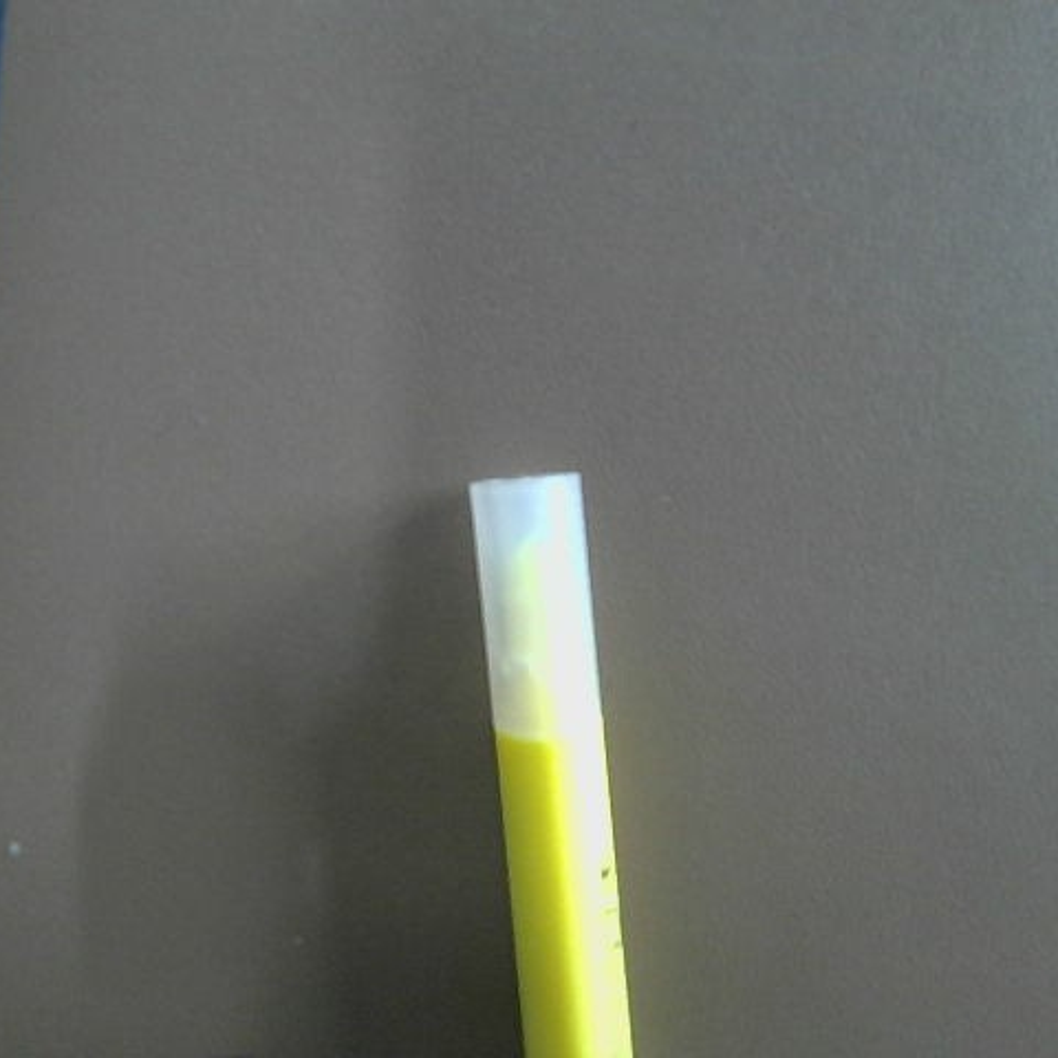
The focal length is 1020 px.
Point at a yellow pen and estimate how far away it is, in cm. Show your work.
Position in the image: (527, 519)
Opposite edges: (501, 774), (605, 764)
Span in the image = √((605 - 501)² + (774 - 764)²) = 104 px
Physical span ≈ 1.5 cm
Distance = focal length · physical span / span in the image = 1020 · 1.5 / 104 = 14.7 cm
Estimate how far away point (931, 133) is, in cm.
14.8
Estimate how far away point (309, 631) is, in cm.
15.3
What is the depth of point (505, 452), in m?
0.15
